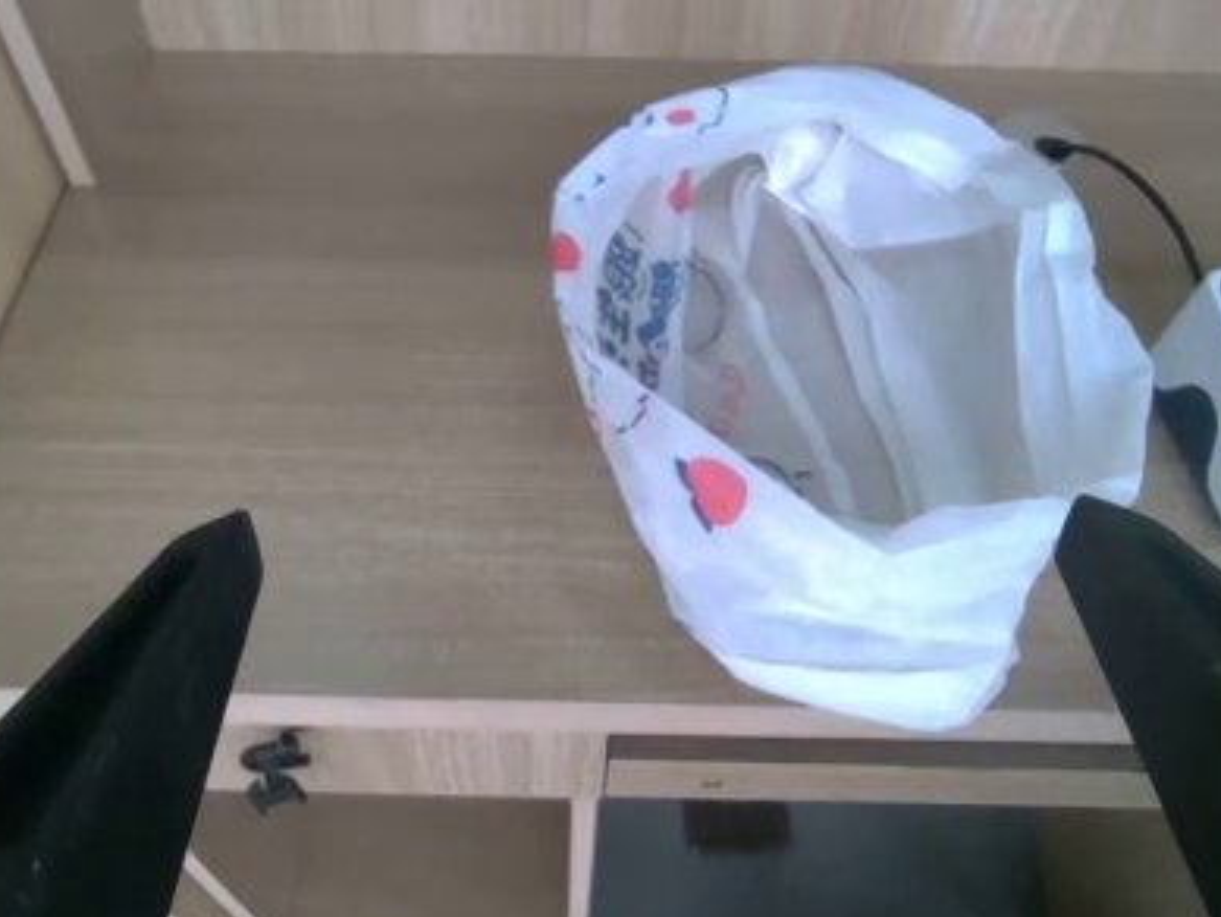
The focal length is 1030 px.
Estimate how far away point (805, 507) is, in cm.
35.9
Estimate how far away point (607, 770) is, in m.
0.524
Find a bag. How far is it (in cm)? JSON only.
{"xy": [861, 362], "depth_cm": 51.4}
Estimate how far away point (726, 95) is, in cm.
46.6
